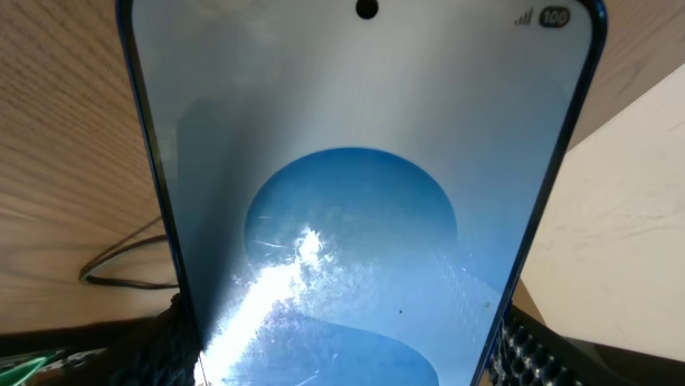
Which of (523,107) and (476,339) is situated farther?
(476,339)

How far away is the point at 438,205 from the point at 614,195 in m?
0.615

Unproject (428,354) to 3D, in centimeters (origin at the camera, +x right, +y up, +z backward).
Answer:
(2.2, -4.1, -9.1)

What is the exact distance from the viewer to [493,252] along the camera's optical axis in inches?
3.05

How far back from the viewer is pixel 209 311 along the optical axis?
0.085 meters

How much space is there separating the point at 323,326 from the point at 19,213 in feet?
0.570

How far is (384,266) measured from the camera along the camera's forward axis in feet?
0.261

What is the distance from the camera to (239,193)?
0.238ft

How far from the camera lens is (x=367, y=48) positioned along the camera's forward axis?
0.061 m

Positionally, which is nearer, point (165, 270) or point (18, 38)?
point (18, 38)

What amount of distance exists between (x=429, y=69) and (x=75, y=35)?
10.4 centimetres

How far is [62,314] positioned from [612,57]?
54.1cm

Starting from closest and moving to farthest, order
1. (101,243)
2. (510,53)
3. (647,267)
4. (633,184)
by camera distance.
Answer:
1. (510,53)
2. (101,243)
3. (633,184)
4. (647,267)

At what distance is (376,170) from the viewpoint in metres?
0.071

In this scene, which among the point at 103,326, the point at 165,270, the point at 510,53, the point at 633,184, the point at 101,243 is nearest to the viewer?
the point at 510,53

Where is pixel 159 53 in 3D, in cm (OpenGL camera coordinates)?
(-3.1, 2.4, -6.2)

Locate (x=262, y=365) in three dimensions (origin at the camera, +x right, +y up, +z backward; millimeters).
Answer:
(-20, -44, -92)

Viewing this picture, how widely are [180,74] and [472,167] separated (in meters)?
0.056

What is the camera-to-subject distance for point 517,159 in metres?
0.069

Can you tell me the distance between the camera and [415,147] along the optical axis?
0.069 m

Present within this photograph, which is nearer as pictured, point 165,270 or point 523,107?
point 523,107

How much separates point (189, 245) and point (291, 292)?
2.4 cm

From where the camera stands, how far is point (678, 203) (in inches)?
17.40
